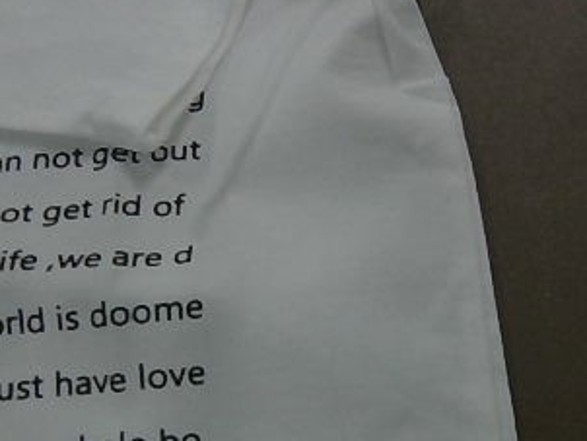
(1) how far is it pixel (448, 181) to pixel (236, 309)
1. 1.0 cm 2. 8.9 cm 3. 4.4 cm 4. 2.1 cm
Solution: 2
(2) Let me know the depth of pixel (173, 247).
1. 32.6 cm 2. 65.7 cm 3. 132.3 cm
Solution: 1
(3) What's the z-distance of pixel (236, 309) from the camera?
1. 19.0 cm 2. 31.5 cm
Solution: 2
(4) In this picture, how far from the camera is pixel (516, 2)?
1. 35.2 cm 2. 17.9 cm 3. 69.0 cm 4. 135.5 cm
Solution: 1
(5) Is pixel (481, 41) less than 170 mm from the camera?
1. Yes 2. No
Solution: 2
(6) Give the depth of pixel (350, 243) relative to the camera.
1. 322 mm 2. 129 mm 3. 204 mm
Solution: 1
